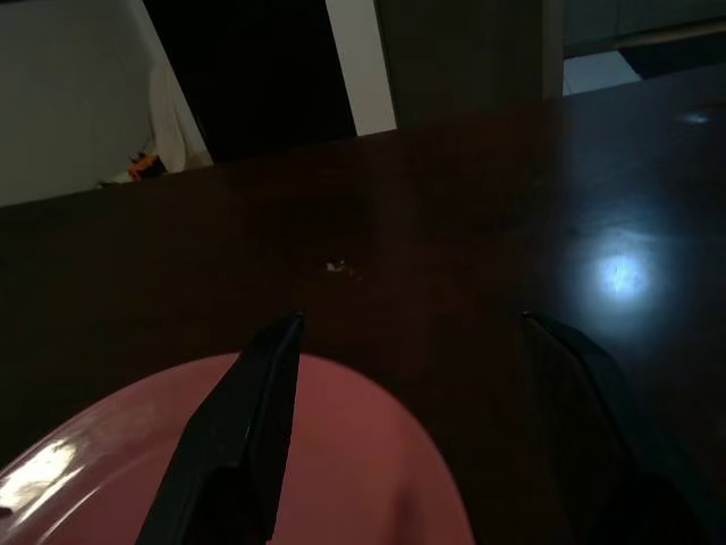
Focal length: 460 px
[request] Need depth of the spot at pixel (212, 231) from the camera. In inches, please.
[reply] 15.8 in
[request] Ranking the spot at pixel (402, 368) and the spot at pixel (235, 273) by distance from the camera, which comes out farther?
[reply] the spot at pixel (235, 273)
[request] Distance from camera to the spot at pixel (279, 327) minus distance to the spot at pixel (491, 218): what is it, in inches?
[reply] -8.9 in
